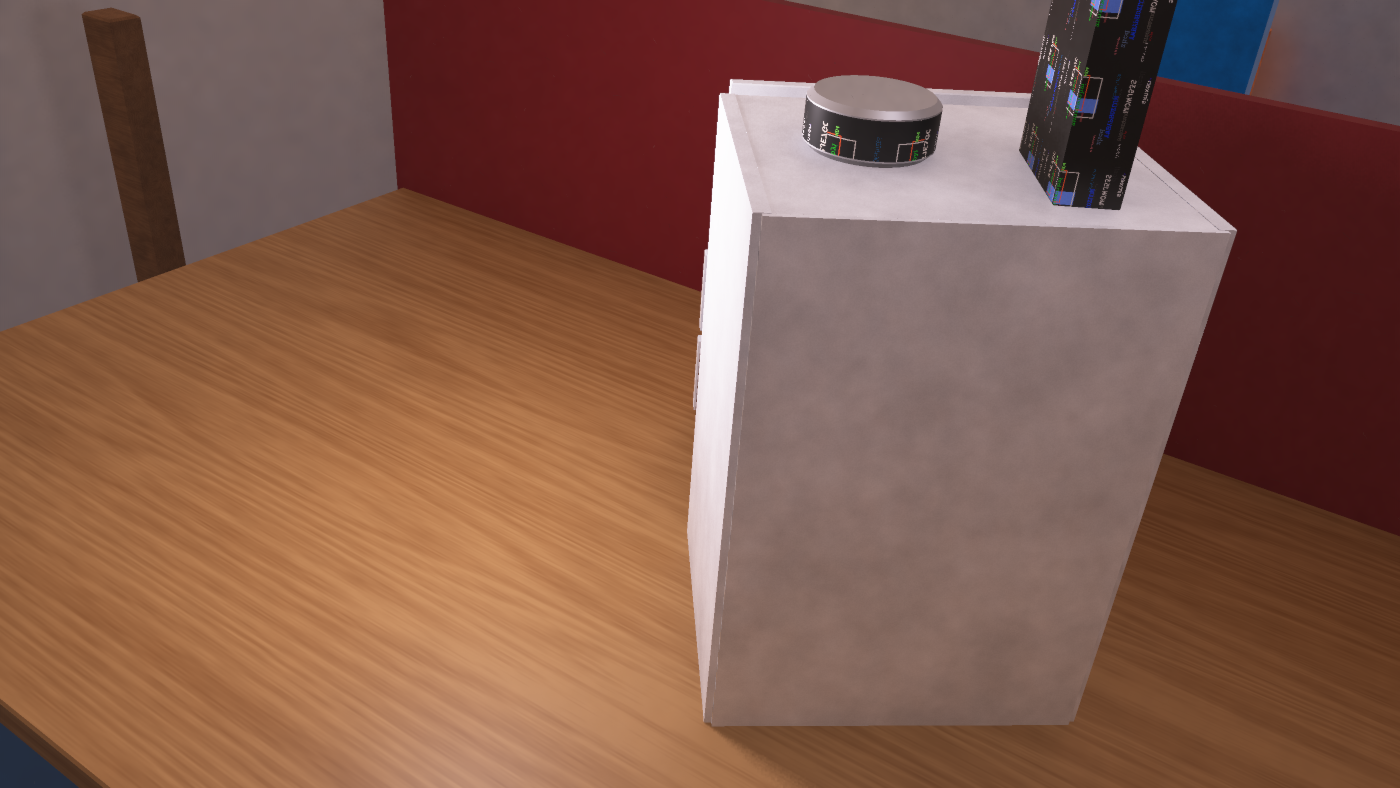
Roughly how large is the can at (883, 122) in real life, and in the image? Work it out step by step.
True size ≈ 8.2 cm
Opposite edges: (804, 113), (938, 129)
Apparent size = √((938 - 804)² + (129 - 113)²) = 135 px
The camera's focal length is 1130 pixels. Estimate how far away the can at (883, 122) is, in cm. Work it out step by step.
Depth = focal length · true size / apparent size = 1130 · 8.2 / 135 = 68.6 cm
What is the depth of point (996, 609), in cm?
77.3
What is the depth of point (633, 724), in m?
0.81
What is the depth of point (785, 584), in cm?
74.9
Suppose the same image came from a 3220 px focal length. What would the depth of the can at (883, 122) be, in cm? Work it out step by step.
Depth = focal length · true size / apparent size = 3220 · 8.2 / 135 = 195.6 cm
